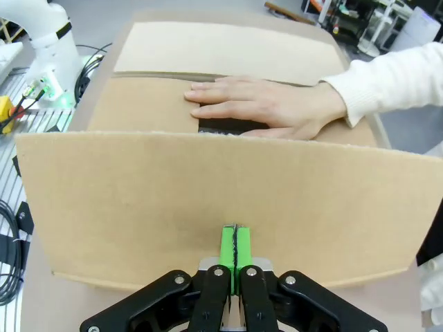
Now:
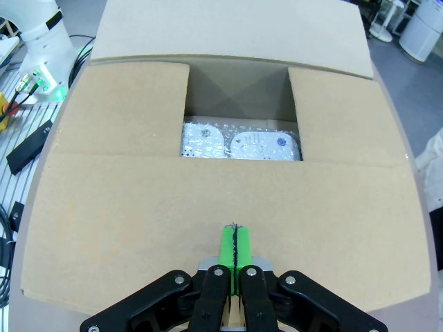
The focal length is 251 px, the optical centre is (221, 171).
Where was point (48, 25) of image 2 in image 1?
[58, 35]
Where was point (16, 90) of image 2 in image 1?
[24, 95]
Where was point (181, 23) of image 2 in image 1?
[193, 45]
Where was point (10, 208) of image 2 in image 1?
[16, 207]
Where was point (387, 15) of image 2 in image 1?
[375, 31]
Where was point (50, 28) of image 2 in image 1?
[59, 37]
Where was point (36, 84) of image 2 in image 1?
[42, 90]
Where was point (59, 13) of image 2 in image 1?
[69, 24]
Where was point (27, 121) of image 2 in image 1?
[32, 125]
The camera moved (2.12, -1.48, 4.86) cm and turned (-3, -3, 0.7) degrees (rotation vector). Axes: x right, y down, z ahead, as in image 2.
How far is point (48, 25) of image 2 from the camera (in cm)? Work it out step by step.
Match in image 1: (58, 35)
Lens distortion: too large to triangulate
Depth ≈ 40.2 cm
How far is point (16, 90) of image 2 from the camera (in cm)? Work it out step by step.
Match in image 1: (24, 95)
Lens distortion: too large to triangulate
Depth ≈ 46.6 cm
